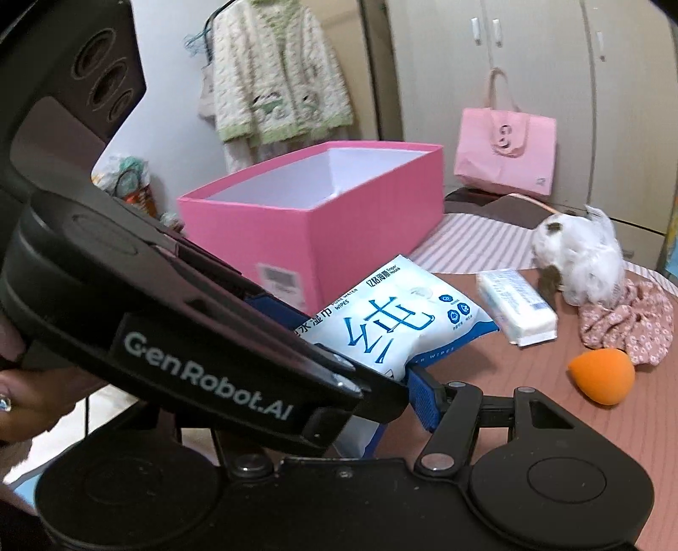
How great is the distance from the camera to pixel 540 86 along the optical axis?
691mm

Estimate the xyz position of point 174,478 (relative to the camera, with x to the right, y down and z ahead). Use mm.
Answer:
(-33, 34, 48)

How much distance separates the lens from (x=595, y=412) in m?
0.163

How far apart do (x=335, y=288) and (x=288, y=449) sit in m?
0.192

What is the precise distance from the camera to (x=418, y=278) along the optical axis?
175 millimetres

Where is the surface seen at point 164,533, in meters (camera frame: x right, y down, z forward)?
(-0.029, 0.037, 0.034)

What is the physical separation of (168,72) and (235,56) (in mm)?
612

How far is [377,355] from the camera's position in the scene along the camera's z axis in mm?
143

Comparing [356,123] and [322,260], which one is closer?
[322,260]

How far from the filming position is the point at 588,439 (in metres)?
0.052

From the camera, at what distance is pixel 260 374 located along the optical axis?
0.209ft

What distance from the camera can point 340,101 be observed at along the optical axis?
1101 millimetres

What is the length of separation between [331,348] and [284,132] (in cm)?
111.1

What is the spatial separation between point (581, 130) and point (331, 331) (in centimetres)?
109.4

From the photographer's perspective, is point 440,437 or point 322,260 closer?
point 440,437

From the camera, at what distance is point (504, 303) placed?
9.14 inches

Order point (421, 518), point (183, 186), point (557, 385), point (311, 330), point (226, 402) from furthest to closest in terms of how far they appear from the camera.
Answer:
point (183, 186) → point (557, 385) → point (311, 330) → point (226, 402) → point (421, 518)

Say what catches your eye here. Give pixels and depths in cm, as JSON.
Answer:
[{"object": "pink bag", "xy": [504, 148], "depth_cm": 80.2}]
